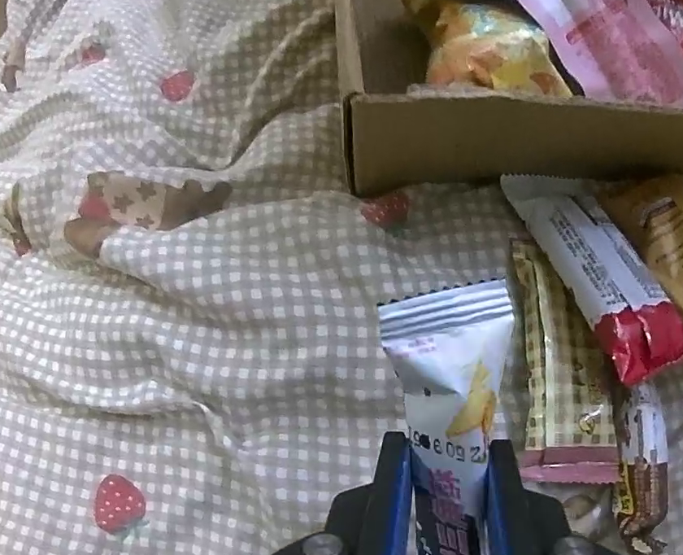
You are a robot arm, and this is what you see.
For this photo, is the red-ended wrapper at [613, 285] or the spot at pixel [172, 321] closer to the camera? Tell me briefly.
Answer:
Looks like the red-ended wrapper at [613, 285].
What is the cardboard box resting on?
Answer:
It's resting on the gingham fabric with strawberry prints.
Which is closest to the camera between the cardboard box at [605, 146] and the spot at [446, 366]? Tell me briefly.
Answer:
Closer: the spot at [446, 366]
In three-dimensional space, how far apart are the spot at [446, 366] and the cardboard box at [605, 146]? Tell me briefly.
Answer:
Best guess: 11.3 centimeters.
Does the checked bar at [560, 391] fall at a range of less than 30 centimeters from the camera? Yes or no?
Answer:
Yes.
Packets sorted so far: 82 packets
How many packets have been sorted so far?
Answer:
82 packets have been sorted so far.
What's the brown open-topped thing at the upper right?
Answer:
A cardboard box
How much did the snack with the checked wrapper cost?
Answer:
I can't tell its price from the photo.
